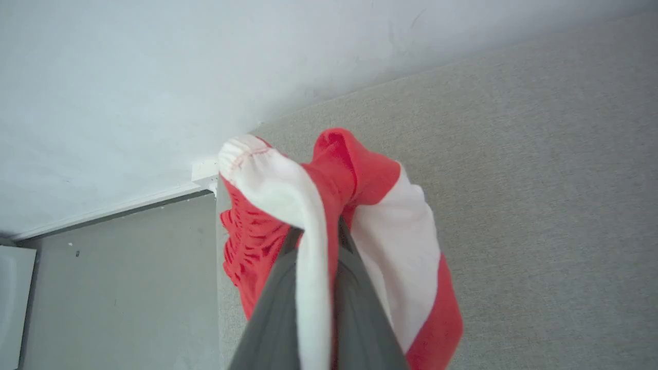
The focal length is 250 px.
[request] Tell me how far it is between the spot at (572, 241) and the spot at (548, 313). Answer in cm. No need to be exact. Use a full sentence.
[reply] Between the spot at (572, 241) and the spot at (548, 313), the distance is 7 cm.
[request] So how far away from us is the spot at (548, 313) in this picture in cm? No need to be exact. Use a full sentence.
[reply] Looking through the camera, the spot at (548, 313) is about 20 cm away.
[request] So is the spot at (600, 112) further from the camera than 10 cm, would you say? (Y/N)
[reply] Y
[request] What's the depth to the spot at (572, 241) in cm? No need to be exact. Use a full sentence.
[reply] The camera sees the spot at (572, 241) at a depth of 21 cm.
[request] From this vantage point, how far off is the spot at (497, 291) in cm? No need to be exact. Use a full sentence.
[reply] In this image, the depth of the spot at (497, 291) is roughly 21 cm.
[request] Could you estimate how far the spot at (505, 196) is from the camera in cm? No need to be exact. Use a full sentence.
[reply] The spot at (505, 196) lies at roughly 24 cm from the camera.
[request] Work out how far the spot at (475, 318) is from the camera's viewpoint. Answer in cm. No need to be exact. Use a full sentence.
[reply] The camera sees the spot at (475, 318) at a depth of 21 cm.
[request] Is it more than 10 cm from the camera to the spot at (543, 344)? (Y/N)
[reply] Y
